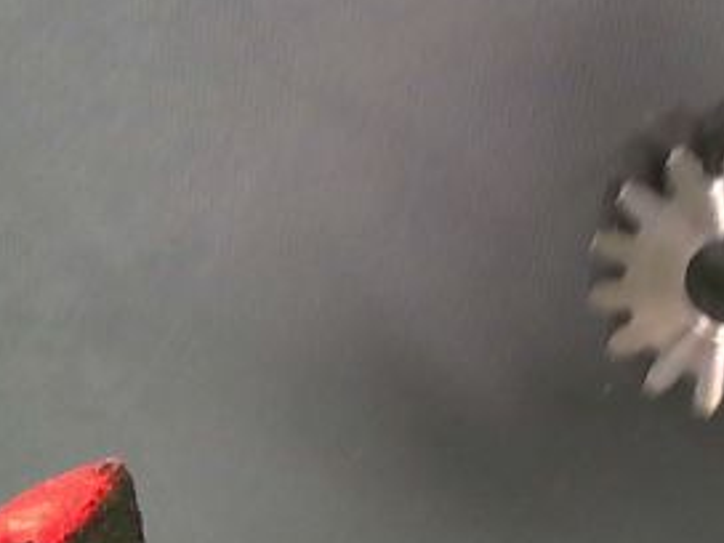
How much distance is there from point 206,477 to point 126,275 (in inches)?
1.79

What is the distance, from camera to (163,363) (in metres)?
0.202

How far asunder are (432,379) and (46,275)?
0.245 ft

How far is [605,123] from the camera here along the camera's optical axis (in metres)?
0.148

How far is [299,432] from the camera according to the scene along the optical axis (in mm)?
200

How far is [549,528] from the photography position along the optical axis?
0.190 m

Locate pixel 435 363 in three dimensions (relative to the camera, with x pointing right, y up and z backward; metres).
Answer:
(0.013, -0.016, -0.180)

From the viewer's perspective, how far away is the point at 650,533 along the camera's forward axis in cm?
18.3

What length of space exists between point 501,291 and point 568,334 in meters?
0.013

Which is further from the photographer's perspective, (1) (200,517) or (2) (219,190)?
(1) (200,517)

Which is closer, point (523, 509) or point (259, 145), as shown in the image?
point (259, 145)

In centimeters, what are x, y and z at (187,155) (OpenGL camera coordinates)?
(-2.8, 1.9, -17.3)

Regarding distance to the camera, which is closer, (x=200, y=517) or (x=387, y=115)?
(x=387, y=115)

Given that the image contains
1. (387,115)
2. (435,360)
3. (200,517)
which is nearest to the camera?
(387,115)

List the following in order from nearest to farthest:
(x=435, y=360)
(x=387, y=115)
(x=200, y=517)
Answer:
(x=387, y=115)
(x=435, y=360)
(x=200, y=517)

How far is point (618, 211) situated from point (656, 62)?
2.3cm

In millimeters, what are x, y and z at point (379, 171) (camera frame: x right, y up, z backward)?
(3, 16, -164)

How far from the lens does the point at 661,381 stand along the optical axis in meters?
0.147

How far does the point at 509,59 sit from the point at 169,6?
0.175ft

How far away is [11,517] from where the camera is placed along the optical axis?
89 mm

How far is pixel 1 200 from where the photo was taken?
196 mm

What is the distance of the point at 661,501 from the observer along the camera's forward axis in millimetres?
178

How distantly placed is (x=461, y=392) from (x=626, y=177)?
0.169ft
